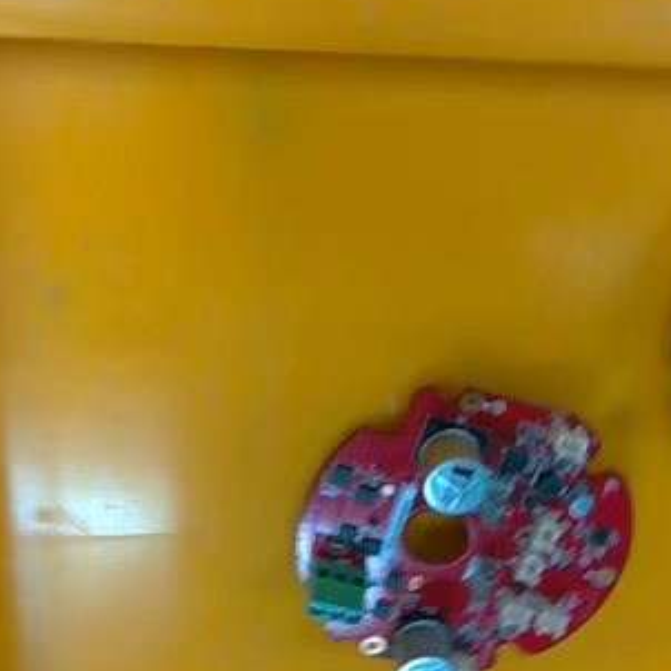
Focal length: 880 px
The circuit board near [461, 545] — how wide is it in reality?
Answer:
91 millimetres
